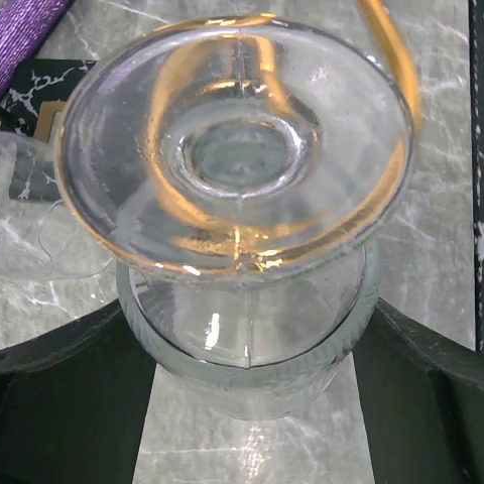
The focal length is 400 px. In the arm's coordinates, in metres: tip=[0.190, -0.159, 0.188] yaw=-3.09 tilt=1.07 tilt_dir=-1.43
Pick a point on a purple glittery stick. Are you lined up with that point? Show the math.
Purple glittery stick: pixel (21, 22)
Spot straight below the gripper: (259, 291)
Offset right in the image: about -0.269 m
Offset up in the image: about 0.266 m
Image right, in the arm's axes = (cos(yaw), sin(yaw)) = (cos(-3.09), sin(-3.09)) = (-0.999, -0.052)
Image up, in the arm's axes = (-sin(yaw), cos(yaw)) = (0.052, -0.999)
Move = offset right * image right + offset up * image up = -0.269 * (-0.999, -0.052) + 0.266 * (0.052, -0.999) = (0.283, -0.252) m
Target = tip + move = (0.190, -0.159) + (0.283, -0.252) = (0.473, -0.411) m
Distance to move = sqrt(0.283^2 + (-0.252)^2) = 0.379 m
Lined up (within 0.02 m)? 0.379 >= 0.02, so no
